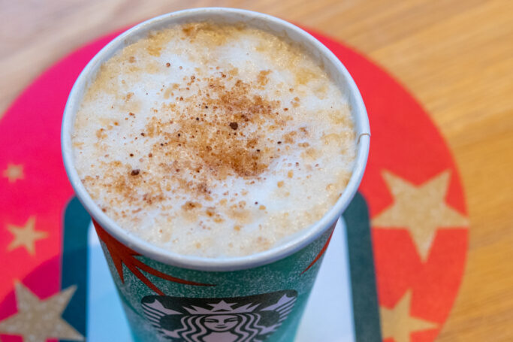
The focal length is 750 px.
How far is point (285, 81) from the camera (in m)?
0.25
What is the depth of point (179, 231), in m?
0.21
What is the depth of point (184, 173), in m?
0.22
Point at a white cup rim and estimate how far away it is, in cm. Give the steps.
Position in the image: (198, 260)
Edges: (61, 134), (365, 163)
Apparent size = √((365 - 61)² + (163 - 134)²) = 305 px
Actual size ≈ 8.6 cm
Distance = focal length · actual size / apparent size = 750 · 8.6 / 305 = 21.1 cm
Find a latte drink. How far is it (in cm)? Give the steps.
Position in the image: (213, 138)
Edges: (71, 134), (355, 143)
Apparent size = √((355 - 71)² + (143 - 134)²) = 284 px
Actual size ≈ 8.8 cm
Distance = focal length · actual size / apparent size = 750 · 8.8 / 284 = 23.2 cm
